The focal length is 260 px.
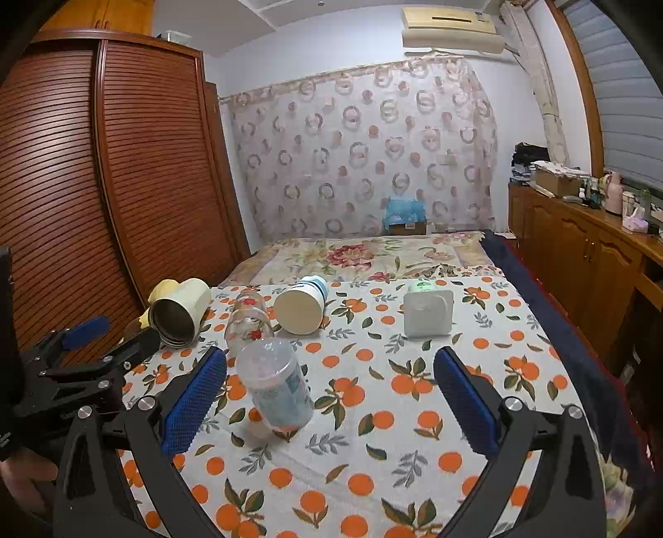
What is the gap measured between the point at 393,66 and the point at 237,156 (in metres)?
1.65

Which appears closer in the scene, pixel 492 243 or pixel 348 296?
pixel 348 296

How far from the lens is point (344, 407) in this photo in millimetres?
237

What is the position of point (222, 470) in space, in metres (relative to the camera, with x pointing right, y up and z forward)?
(-0.103, -0.182, 0.176)

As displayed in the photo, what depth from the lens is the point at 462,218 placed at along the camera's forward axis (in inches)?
75.86

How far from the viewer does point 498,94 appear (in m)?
1.36

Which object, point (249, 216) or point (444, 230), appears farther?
point (249, 216)

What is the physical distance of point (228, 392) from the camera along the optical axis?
0.895 ft

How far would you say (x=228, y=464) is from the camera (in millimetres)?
182

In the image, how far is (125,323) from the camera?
74.7 centimetres

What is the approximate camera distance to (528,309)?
0.30 meters

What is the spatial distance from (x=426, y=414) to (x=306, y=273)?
1059mm

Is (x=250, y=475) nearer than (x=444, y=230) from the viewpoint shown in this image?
Yes

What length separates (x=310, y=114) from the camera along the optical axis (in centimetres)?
185.3

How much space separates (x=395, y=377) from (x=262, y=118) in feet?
7.83

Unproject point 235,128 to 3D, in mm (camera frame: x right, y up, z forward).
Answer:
(-896, 1430, 2002)

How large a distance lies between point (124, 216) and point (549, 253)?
229.4 centimetres
